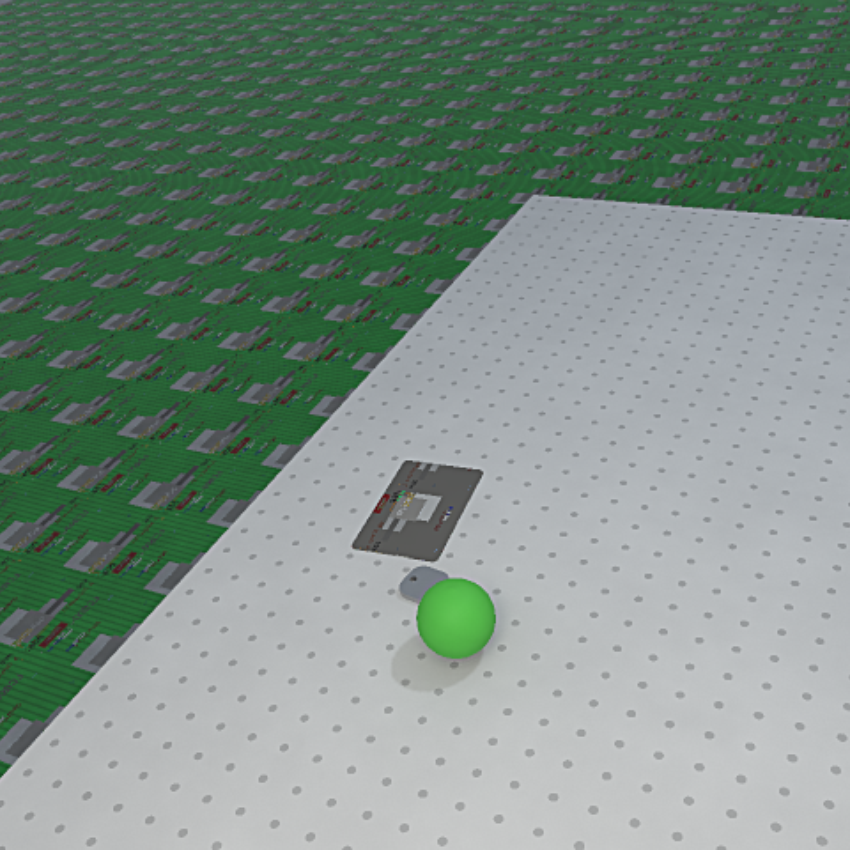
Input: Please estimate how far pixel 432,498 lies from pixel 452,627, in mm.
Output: 142
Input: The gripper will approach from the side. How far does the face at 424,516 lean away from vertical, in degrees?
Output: 90
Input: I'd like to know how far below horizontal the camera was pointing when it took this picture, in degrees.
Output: 34
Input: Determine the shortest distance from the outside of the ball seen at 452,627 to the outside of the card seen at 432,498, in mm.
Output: 50
